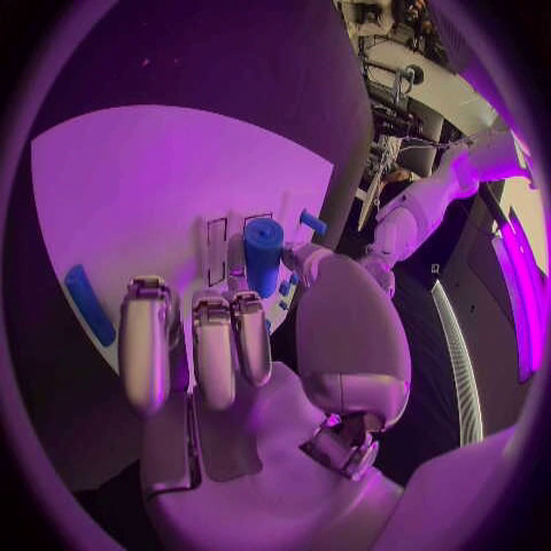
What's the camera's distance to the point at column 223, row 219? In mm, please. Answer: Around 129 mm.
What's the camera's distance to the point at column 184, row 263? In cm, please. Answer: Around 12.0 cm.
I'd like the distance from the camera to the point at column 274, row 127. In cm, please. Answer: Around 13.2 cm.
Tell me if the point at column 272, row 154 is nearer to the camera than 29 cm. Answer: Yes.
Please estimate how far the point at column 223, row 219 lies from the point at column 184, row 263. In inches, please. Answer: Around 1.8 in.
